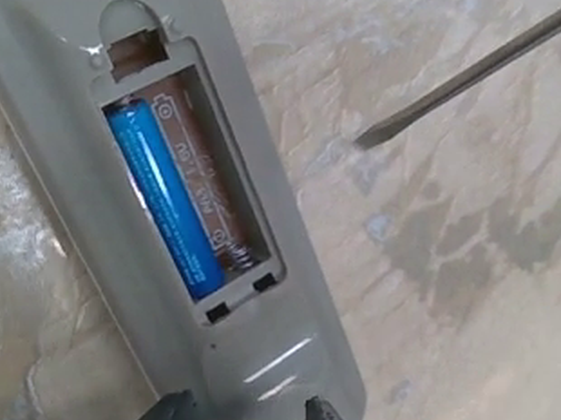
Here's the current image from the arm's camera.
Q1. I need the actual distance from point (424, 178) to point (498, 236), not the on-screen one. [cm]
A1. 3.9 cm.

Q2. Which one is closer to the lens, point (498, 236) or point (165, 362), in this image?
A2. Point (165, 362).

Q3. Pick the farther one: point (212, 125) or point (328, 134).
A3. Point (328, 134).

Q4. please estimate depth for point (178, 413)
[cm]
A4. 12.7 cm.

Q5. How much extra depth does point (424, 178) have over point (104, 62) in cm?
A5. 7.4 cm.

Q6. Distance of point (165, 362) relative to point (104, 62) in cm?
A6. 6.4 cm.

